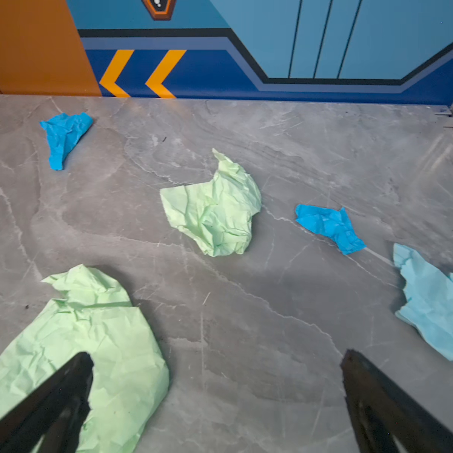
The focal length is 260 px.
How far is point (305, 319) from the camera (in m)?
0.204
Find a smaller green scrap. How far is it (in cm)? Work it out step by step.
Pixel: (216, 208)
Endpoints: (197, 183), (247, 247)
Size in the image = sqrt((247 - 197)^2 + (247 - 183)^2) = 81 px
Physical size ≈ 7.2 cm
Depth = focal length * physical size / size in the image = 260 * 7.2 / 81 = 23.1 cm
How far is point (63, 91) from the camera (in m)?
0.463
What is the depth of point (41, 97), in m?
0.427
